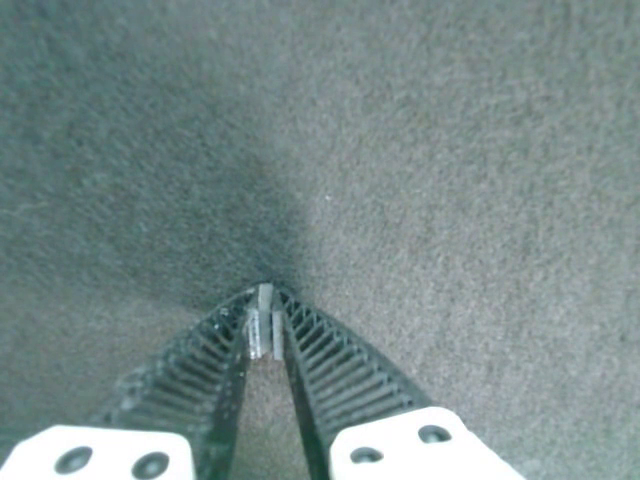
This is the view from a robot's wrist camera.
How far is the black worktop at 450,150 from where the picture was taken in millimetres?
128 millimetres.
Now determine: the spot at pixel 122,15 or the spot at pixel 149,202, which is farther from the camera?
The spot at pixel 149,202.
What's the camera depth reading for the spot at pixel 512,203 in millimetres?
134 millimetres.
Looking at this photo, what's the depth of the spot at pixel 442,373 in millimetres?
152 millimetres.
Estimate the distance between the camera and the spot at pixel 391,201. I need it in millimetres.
132 millimetres.
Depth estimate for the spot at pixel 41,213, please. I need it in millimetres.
128 millimetres.
